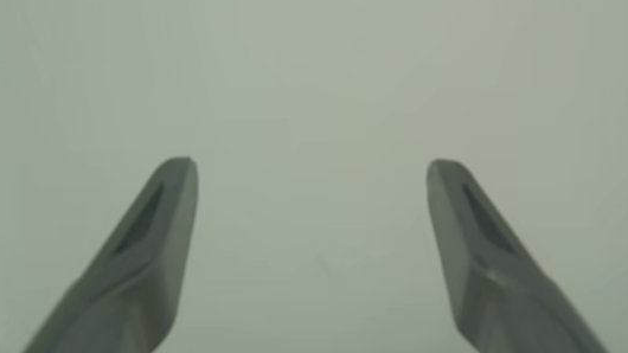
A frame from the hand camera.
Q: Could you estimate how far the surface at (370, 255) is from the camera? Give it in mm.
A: 595 mm
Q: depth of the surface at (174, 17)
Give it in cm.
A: 59.4 cm
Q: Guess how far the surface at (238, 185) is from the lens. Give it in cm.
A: 62.4 cm
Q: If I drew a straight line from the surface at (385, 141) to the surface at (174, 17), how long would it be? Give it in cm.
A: 25.8 cm
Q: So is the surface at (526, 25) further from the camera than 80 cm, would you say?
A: no
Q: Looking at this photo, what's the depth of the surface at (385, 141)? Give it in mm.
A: 556 mm
